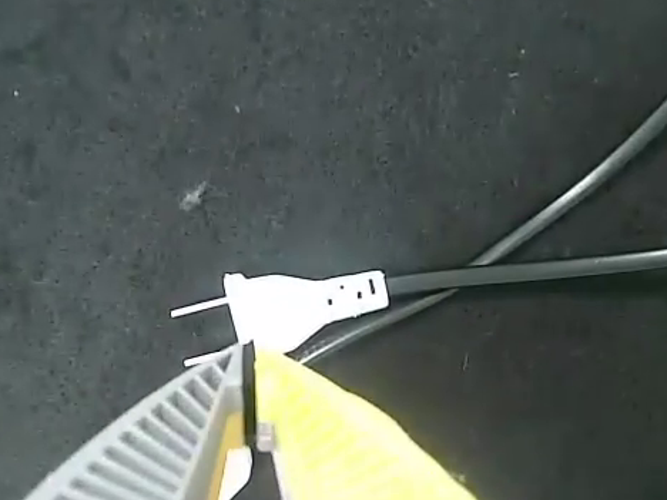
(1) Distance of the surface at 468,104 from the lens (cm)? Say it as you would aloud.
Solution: Seventeen centimetres
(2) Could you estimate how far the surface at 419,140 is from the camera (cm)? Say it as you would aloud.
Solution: Seventeen centimetres
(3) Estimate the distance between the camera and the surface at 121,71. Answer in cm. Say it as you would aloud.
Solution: Seventeen centimetres
